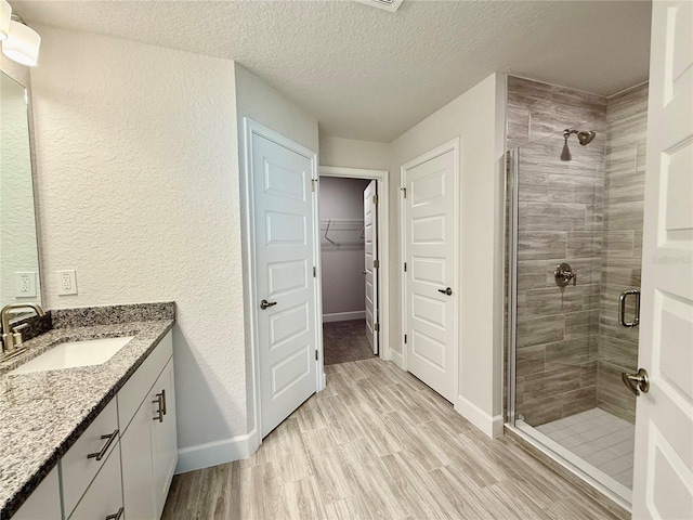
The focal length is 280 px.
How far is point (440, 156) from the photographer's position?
7.88 ft

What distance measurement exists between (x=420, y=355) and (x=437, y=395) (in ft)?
1.23

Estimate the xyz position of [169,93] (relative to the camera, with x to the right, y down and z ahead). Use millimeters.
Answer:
(-998, -937, 1605)

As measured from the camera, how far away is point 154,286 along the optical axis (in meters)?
1.61

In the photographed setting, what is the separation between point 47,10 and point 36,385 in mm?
1649

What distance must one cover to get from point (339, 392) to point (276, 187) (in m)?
1.85

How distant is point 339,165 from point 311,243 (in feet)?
3.38

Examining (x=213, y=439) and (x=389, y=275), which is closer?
(x=213, y=439)

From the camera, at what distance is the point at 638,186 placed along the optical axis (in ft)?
6.43

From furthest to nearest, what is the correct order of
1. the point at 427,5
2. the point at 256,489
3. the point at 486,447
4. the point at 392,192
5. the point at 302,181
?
1. the point at 392,192
2. the point at 302,181
3. the point at 486,447
4. the point at 256,489
5. the point at 427,5

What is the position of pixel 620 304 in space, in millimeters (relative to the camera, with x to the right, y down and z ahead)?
(1443, 236, 1498)

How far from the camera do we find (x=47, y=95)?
1.42 metres

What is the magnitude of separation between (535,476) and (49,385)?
230 cm

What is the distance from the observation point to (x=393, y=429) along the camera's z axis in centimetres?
206

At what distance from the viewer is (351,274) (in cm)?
514

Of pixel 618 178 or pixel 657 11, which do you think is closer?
pixel 657 11

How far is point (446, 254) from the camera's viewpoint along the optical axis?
237cm

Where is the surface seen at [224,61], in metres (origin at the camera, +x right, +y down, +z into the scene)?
(-0.72, -1.17, 1.68)

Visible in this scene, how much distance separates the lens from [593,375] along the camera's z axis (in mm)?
2246

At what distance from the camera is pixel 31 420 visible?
69cm

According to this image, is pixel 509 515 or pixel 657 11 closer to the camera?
pixel 657 11

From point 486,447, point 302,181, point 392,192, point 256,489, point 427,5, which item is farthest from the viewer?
point 392,192

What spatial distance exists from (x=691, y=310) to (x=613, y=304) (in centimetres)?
195
